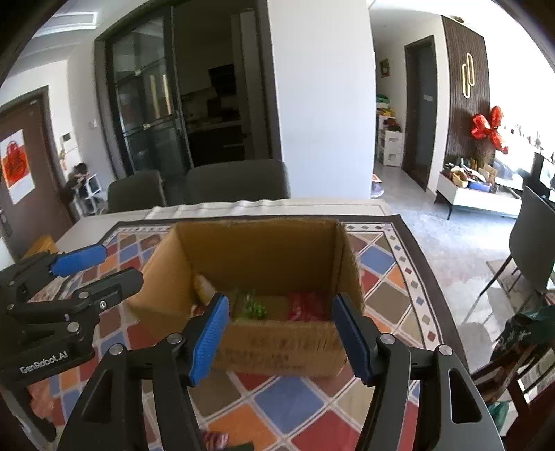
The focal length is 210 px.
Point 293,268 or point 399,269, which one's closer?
Point 293,268
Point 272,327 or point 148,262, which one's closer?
Point 272,327
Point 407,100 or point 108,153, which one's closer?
Point 108,153
